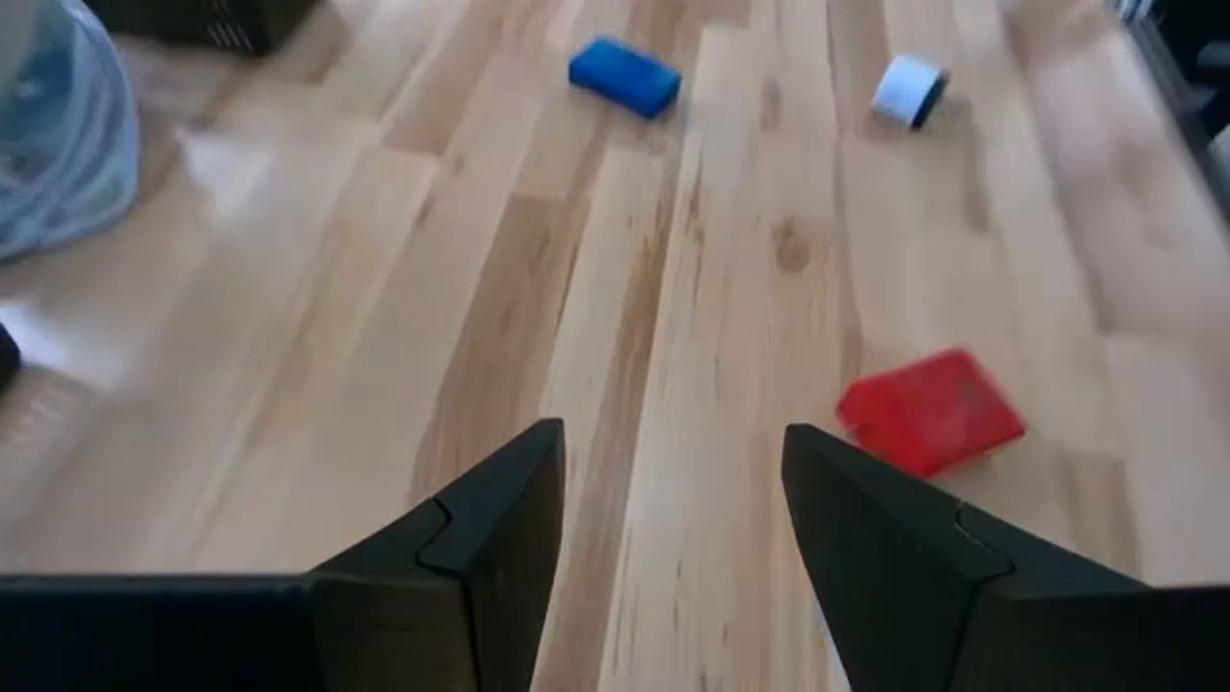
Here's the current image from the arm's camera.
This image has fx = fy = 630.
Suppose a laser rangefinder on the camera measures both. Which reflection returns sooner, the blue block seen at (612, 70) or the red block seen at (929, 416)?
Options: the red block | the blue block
the red block
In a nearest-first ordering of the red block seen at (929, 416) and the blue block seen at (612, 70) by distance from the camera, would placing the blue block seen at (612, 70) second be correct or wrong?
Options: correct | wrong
correct
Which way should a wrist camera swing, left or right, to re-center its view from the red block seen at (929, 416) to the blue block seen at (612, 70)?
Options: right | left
left
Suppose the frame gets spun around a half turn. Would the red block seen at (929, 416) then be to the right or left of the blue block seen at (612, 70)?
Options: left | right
left
